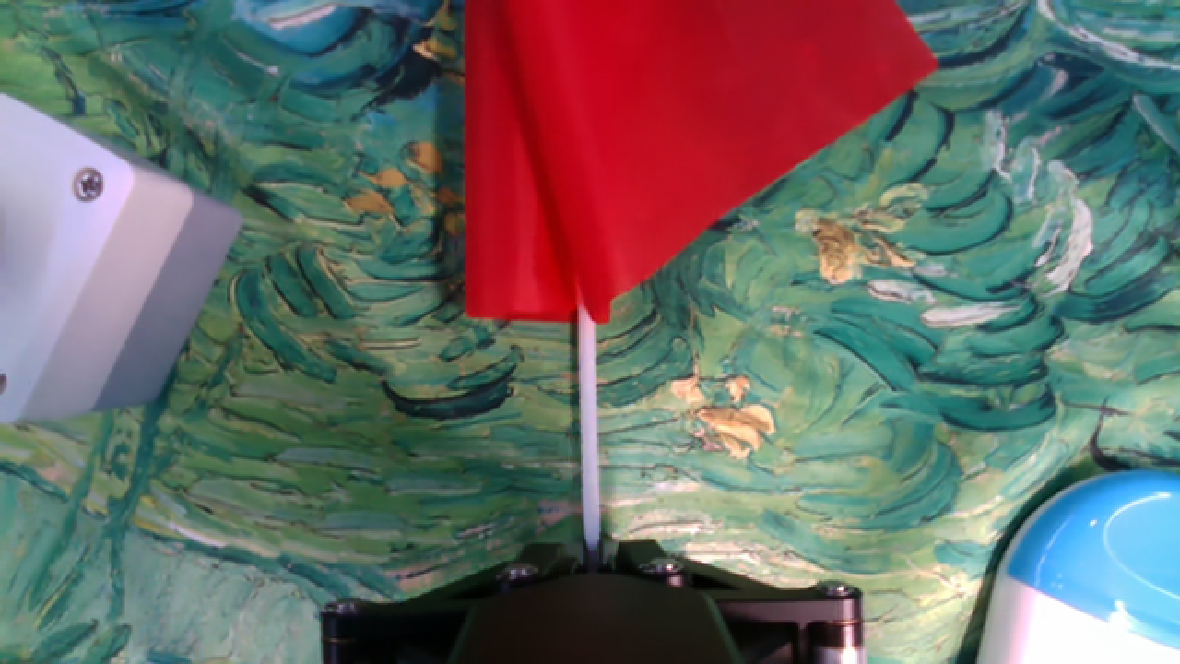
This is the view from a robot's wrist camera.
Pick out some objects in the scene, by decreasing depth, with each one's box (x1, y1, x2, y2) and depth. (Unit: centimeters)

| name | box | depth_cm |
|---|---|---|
| blue and white container | [977, 470, 1180, 664] | 26.4 |
| white plastic box | [0, 94, 242, 422] | 21.1 |

